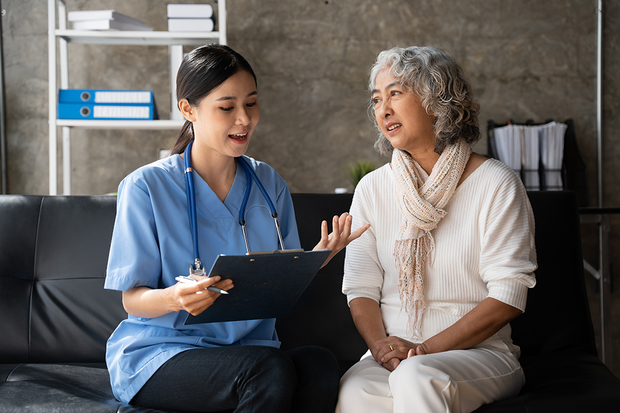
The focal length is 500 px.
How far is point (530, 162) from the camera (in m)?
2.92
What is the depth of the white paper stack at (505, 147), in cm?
293.6
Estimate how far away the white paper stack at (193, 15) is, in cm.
276.2
